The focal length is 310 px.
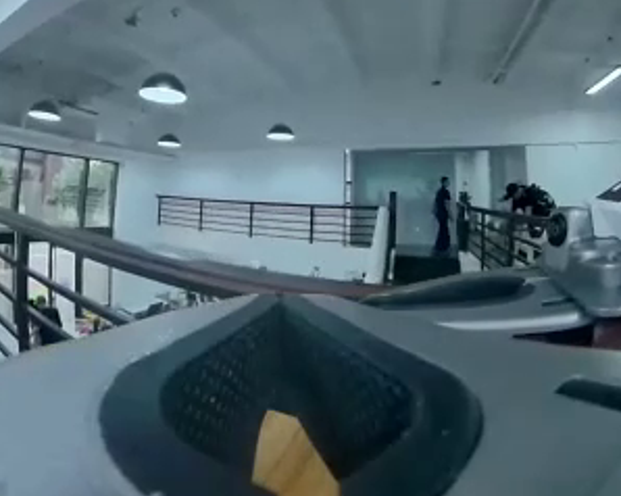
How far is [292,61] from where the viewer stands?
468.4 centimetres

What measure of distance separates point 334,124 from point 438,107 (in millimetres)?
2166

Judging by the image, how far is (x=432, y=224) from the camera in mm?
6709

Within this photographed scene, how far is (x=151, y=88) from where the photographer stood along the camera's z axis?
2556 mm

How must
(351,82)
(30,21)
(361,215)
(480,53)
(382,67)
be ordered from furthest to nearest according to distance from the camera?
(361,215)
(351,82)
(382,67)
(480,53)
(30,21)

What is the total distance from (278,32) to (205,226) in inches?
199.82

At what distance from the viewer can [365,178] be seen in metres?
6.741

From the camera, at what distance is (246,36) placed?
12.452 ft

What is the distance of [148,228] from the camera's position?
25.347 feet

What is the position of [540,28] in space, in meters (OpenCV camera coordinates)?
(3.368, -2.745, 3.178)

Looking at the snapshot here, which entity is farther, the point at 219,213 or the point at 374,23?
the point at 219,213

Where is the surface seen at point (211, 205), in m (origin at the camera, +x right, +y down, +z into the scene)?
(-2.390, -0.964, 7.379)

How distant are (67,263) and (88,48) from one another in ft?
16.539

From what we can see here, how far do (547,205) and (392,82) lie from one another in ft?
12.027

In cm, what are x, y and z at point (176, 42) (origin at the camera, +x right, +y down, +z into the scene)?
(-207.7, -305.8, 381.5)

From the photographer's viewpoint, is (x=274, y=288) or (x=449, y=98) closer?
(x=274, y=288)

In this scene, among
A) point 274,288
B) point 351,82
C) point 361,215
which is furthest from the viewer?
point 361,215

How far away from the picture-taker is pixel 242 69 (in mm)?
4911

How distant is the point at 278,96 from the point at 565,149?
20.210ft

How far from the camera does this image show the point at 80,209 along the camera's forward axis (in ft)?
20.304

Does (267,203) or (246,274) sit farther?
(267,203)

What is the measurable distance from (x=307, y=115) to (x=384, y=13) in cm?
317.5

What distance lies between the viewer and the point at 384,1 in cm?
300.6
